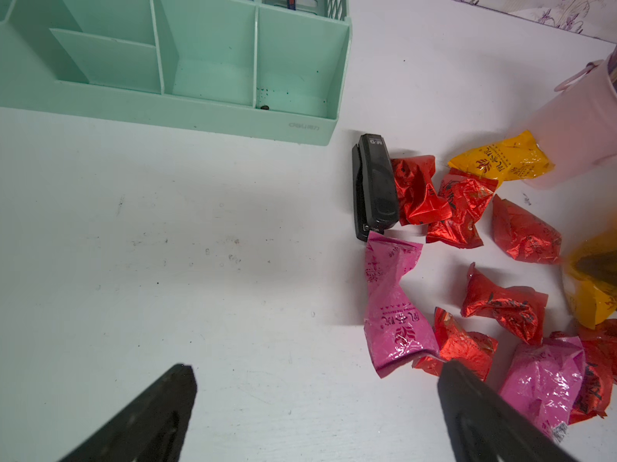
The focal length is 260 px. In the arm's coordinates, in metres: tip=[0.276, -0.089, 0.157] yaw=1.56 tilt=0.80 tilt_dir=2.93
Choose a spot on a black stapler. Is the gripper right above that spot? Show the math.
Black stapler: at (375, 196)
Spot straight below the gripper: (286, 340)
Error right in the image ≈ 0.076 m
Error up in the image ≈ 0.120 m
Image right, in the arm's axes = (cos(yaw), sin(yaw)) = (cos(1.56), sin(1.56)) = (0.011, 1.000)
Image up, in the arm's axes = (-sin(yaw), cos(yaw)) = (-1.000, 0.011)
Move = error right × image right + error up × image up = 0.076 × (0.011, 1.000) + 0.120 × (-1.000, 0.011) = (-0.119, 0.077) m
Goal = tip + move = (0.276, -0.089) + (-0.119, 0.077) = (0.157, -0.012) m
Distance to move = √((-0.119)² + 0.077²) = 0.142 m
Lined up (within 0.02 m)? 0.142 ≥ 0.02, so no
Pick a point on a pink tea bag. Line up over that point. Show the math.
Pink tea bag: at (540, 389)
Spot straight below the gripper: (286, 340)
Error right in the image ≈ 0.207 m
Error up in the image ≈ -0.036 m
Image right, in the arm's axes = (cos(yaw), sin(yaw)) = (cos(1.56), sin(1.56)) = (0.011, 1.000)
Image up, in the arm's axes = (-sin(yaw), cos(yaw)) = (-1.000, 0.011)
Move = error right × image right + error up × image up = 0.207 × (0.011, 1.000) + (-0.036) × (-1.000, 0.011) = (0.038, 0.207) m
Goal = tip + move = (0.276, -0.089) + (0.038, 0.207) = (0.314, 0.118) m
Distance to move = √(0.038² + 0.207²) = 0.210 m
Lined up already (within 0.02 m)? 0.210 ≥ 0.02, so no
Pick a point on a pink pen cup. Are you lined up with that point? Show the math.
Pink pen cup: at (586, 130)
Spot straight below the gripper: (286, 340)
Error right in the image ≈ 0.295 m
Error up in the image ≈ 0.189 m
Image right, in the arm's axes = (cos(yaw), sin(yaw)) = (cos(1.56), sin(1.56)) = (0.011, 1.000)
Image up, in the arm's axes = (-sin(yaw), cos(yaw)) = (-1.000, 0.011)
Move = error right × image right + error up × image up = 0.295 × (0.011, 1.000) + 0.189 × (-1.000, 0.011) = (-0.186, 0.297) m
Goal = tip + move = (0.276, -0.089) + (-0.186, 0.297) = (0.090, 0.208) m
Distance to move = √((-0.186)² + 0.297²) = 0.350 m
Lined up (within 0.02 m)? 0.350 ≥ 0.02, so no
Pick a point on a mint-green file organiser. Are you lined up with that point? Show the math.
Mint-green file organiser: at (170, 63)
Spot straight below the gripper: (286, 340)
Error right in the image ≈ -0.118 m
Error up in the image ≈ 0.228 m
Image right, in the arm's axes = (cos(yaw), sin(yaw)) = (cos(1.56), sin(1.56)) = (0.011, 1.000)
Image up, in the arm's axes = (-sin(yaw), cos(yaw)) = (-1.000, 0.011)
Move = error right × image right + error up × image up = -0.118 × (0.011, 1.000) + 0.228 × (-1.000, 0.011) = (-0.229, -0.115) m
Goal = tip + move = (0.276, -0.089) + (-0.229, -0.115) = (0.047, -0.204) m
Distance to move = √((-0.229)² + (-0.115)²) = 0.256 m
Lined up (within 0.02 m)? 0.256 ≥ 0.02, so no
